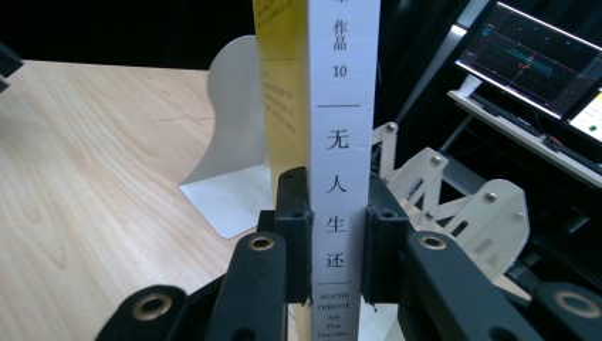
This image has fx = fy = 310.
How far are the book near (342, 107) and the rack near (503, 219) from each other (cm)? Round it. 28cm.
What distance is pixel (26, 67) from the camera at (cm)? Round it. 38cm.
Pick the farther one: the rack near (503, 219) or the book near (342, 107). The rack.
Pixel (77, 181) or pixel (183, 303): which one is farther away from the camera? Pixel (77, 181).
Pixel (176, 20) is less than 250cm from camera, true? Yes.
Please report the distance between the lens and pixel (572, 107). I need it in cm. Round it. 159cm.
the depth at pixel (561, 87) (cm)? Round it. 160cm.
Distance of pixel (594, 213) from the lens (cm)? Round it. 134cm.
